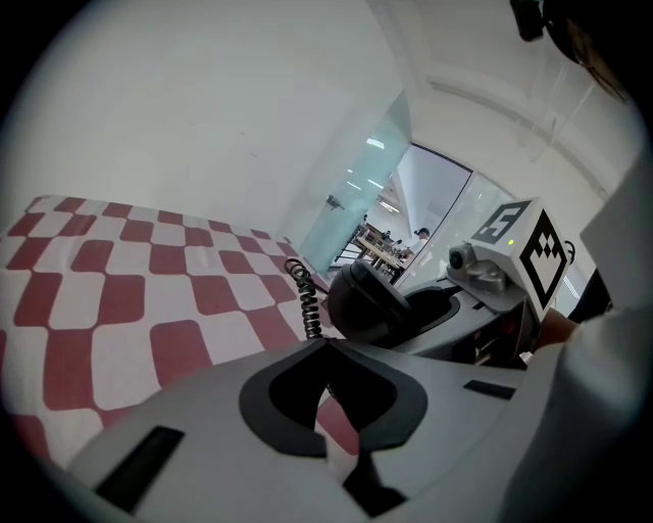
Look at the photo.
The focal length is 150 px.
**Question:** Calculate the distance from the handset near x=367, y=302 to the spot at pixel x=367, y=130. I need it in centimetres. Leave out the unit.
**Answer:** 164.0

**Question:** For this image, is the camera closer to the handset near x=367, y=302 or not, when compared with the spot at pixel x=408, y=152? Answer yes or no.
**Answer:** Yes

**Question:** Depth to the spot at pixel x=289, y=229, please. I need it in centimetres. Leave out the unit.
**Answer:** 135.5

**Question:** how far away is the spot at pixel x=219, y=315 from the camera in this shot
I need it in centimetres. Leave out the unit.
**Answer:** 19.3

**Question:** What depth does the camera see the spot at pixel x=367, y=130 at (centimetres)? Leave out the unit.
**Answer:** 113.1

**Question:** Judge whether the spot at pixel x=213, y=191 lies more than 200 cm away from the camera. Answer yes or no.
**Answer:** No

